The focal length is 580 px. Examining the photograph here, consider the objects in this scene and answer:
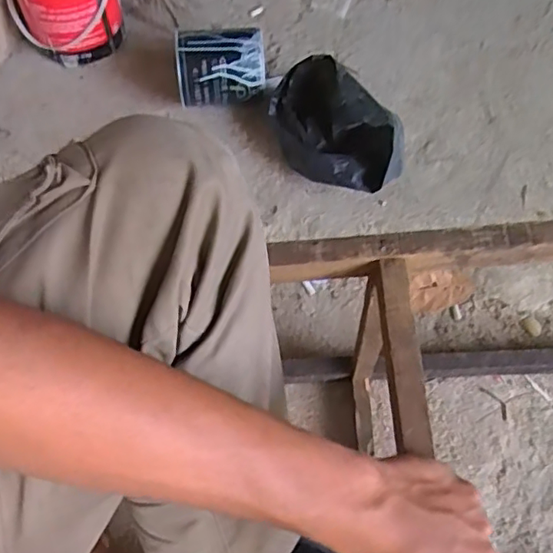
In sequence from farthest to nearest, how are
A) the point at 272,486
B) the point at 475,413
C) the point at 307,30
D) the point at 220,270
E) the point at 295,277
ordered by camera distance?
1. the point at 307,30
2. the point at 475,413
3. the point at 295,277
4. the point at 220,270
5. the point at 272,486

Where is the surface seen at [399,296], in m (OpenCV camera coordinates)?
(0.092, 0.015, 0.439)

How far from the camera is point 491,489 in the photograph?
70.6 cm

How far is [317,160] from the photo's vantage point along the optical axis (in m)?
0.814

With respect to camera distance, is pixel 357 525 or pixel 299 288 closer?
pixel 357 525

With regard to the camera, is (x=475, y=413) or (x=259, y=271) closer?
(x=259, y=271)

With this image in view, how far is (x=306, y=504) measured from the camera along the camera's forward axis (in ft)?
1.015

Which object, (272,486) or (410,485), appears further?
(410,485)

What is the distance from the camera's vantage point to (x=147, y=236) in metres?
0.307

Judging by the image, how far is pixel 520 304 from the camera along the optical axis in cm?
80.2

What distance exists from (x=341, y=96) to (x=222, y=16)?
0.386m

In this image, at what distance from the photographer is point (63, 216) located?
0.302 m

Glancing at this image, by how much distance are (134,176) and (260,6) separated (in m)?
0.871

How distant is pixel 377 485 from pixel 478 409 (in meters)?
0.459

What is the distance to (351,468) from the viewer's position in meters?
0.331

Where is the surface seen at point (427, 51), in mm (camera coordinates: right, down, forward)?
(262, -391, 1014)

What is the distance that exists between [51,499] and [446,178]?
0.717 m

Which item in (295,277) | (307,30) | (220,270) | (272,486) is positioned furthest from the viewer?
(307,30)

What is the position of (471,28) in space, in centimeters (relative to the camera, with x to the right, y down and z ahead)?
(34.6, -44.1, 104.0)

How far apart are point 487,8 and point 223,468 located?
1058mm

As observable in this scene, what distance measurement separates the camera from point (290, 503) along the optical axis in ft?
1.003

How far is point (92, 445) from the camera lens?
0.258 meters

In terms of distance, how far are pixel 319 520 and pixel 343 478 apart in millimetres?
26
